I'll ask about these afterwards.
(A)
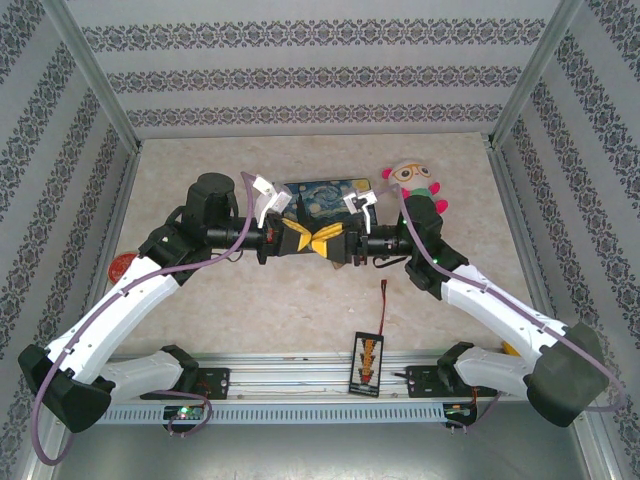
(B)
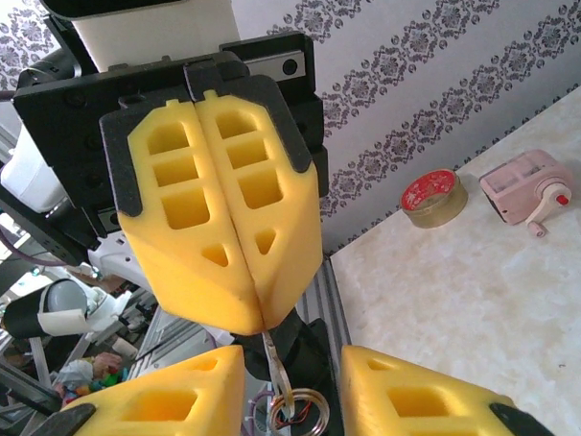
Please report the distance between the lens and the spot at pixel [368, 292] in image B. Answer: 57.6cm
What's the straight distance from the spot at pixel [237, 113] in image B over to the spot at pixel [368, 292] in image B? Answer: 50.7cm
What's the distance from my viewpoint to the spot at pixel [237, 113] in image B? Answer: 10.9cm
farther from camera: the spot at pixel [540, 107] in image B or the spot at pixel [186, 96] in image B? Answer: the spot at pixel [540, 107] in image B
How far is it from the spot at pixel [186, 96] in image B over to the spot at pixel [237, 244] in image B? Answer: 5.5cm
